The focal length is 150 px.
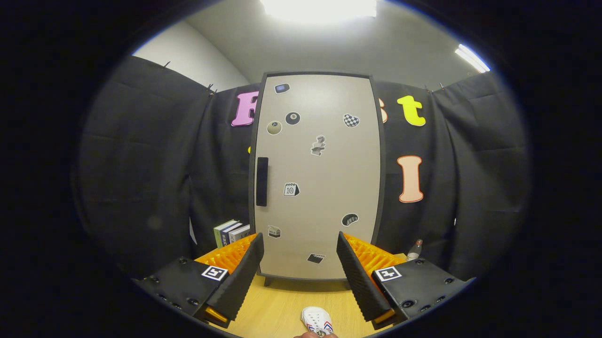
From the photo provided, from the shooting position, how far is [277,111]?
1.352 feet

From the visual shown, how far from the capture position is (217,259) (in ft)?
0.26

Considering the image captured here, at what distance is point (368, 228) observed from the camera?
399 mm

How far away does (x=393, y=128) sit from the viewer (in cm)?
75.0

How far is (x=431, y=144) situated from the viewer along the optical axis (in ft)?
2.29

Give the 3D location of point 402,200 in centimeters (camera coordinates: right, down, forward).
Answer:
(54.7, 16.2, 73.5)

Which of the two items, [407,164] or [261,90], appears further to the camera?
[407,164]

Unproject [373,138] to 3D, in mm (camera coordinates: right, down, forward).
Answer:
(189, -116, 387)

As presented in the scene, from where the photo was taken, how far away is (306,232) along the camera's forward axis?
1.375 feet

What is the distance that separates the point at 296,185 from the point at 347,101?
31.5cm

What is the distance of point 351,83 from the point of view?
1.272 feet

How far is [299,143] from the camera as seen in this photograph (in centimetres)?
40.9

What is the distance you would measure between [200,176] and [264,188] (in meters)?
0.82

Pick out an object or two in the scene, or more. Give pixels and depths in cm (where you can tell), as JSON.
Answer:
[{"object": "wooden table", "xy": [282, 305]}, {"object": "shoe cabinet", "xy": [317, 173], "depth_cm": 40.7}, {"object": "white shoe", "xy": [318, 322]}, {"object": "dark vertical handle", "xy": [262, 181], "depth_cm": 40.5}, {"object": "small bottle", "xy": [414, 249], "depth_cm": 51.6}]

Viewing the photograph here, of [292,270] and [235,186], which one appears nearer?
[292,270]

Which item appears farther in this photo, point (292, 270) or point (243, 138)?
point (243, 138)

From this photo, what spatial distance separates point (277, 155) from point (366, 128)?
0.26m

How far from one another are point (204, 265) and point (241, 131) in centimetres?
107.4
